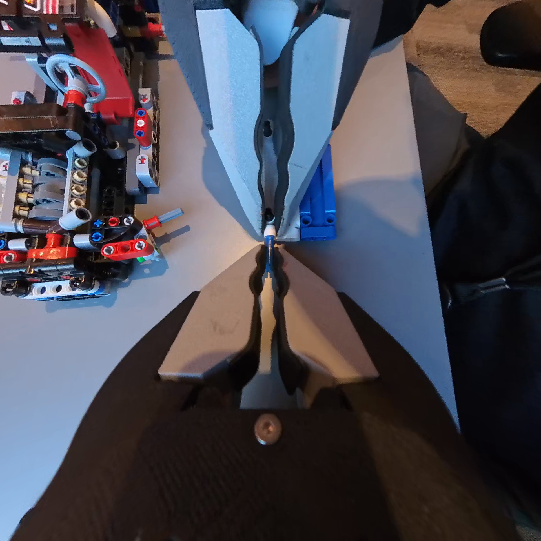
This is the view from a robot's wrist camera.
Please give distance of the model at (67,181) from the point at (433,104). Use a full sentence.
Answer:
The distance from the model at (67,181) to the point at (433,104) is 0.348 m.
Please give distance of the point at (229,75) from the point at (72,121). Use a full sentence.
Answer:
The distance from the point at (229,75) to the point at (72,121) is 0.078 m.
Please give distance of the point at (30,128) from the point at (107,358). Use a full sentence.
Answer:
The distance from the point at (30,128) to the point at (107,358) is 0.122 m.
